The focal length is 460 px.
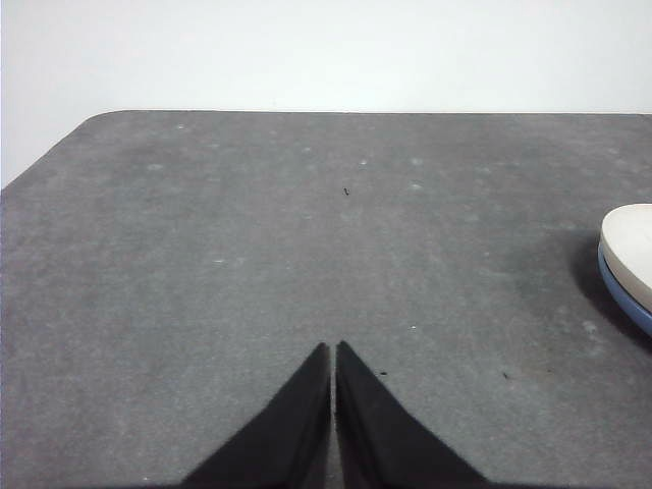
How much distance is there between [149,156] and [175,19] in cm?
21.5

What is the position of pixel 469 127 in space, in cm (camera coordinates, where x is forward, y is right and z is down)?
(66.9, 19.5, -16.9)

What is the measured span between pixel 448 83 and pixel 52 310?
2.000 ft

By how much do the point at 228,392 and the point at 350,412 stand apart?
0.608ft

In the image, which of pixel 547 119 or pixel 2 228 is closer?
pixel 2 228

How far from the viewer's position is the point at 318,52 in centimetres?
66.3

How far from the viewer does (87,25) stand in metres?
0.614

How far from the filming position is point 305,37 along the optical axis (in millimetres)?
651

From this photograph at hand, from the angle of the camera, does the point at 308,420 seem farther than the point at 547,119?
No

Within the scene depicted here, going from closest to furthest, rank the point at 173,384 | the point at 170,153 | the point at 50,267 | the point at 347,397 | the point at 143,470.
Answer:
the point at 347,397, the point at 143,470, the point at 173,384, the point at 50,267, the point at 170,153

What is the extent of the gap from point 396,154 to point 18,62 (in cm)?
52.3

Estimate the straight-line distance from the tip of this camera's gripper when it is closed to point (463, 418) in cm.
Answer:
15.7

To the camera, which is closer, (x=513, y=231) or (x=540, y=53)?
(x=513, y=231)

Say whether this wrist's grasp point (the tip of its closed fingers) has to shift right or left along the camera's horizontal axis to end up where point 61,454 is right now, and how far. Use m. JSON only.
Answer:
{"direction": "left", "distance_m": 0.132}

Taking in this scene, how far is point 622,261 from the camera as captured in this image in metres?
0.309

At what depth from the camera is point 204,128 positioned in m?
0.627

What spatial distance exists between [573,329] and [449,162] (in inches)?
11.46

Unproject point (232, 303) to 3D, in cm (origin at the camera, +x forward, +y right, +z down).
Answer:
(32.3, -7.1, 4.1)

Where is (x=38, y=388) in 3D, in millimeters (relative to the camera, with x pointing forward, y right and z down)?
(256, -163, 79)

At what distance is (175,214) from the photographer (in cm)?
42.6

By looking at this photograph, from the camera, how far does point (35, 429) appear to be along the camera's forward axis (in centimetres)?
23.4

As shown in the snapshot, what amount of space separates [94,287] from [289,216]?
0.569 feet

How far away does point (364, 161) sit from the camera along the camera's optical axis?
0.551 metres

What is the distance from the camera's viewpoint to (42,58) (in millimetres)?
626

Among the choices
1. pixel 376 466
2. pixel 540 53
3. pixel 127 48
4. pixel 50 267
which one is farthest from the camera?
pixel 540 53

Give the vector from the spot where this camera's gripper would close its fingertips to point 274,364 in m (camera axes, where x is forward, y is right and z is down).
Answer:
(0.154, -0.036, 0.042)

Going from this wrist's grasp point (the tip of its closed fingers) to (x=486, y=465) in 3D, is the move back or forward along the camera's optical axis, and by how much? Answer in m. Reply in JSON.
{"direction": "forward", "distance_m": 0.104}
